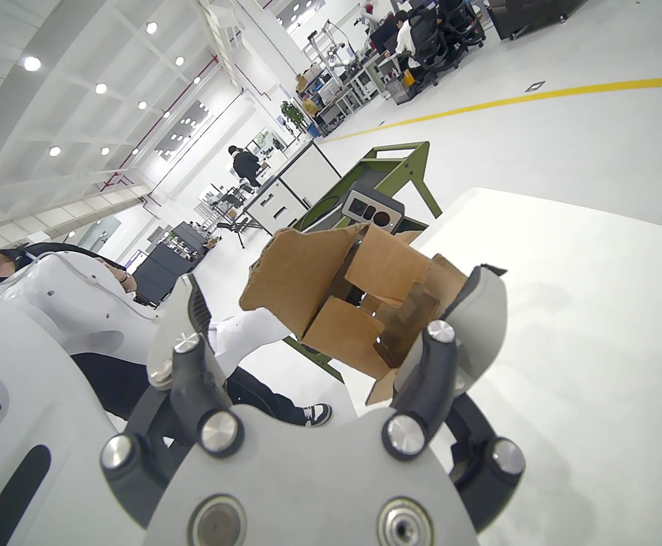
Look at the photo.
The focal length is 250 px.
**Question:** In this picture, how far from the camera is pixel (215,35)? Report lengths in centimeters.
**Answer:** Approx. 552.2 centimeters.

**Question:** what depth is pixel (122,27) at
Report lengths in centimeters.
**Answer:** Approx. 415.2 centimeters.

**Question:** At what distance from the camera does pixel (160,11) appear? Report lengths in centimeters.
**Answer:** Approx. 454.8 centimeters.

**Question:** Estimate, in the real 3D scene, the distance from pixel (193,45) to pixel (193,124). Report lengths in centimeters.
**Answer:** Approx. 184.0 centimeters.

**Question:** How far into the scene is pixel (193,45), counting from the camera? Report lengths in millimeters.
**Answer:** Approx. 5704 millimeters.

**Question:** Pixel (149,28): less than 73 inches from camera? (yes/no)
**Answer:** No.

